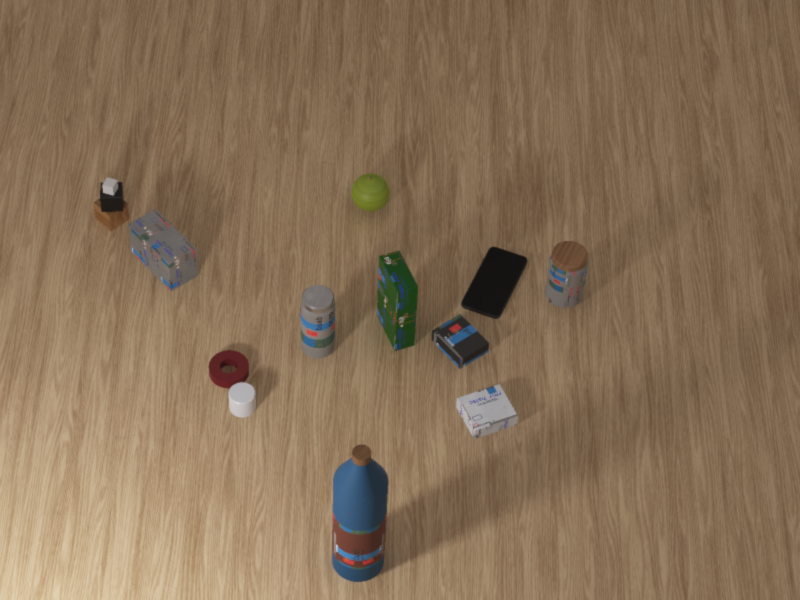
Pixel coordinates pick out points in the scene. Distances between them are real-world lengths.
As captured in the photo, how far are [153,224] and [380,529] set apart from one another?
2.681ft

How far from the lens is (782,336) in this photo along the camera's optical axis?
3.76 metres

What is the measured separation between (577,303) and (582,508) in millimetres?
448

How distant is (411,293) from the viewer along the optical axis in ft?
11.78

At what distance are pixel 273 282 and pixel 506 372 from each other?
47.2 centimetres

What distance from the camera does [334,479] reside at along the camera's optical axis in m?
3.23

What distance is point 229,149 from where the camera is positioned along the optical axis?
157.82 inches

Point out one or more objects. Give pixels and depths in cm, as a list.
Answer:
- bottle (359,516): 323.8 cm

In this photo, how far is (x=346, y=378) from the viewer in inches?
144.06

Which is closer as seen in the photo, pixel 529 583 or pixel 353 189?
pixel 529 583

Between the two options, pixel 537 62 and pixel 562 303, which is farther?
pixel 537 62

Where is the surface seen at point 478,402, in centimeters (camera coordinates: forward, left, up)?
(360.1, -13.9, -18.1)

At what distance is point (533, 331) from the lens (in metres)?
3.74

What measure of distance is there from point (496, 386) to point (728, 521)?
471 mm

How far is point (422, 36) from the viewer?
13.887ft

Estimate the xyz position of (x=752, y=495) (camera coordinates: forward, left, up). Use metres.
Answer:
(3.528, -0.610, -0.338)

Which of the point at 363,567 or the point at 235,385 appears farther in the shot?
the point at 235,385

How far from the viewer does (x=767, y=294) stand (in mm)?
3819
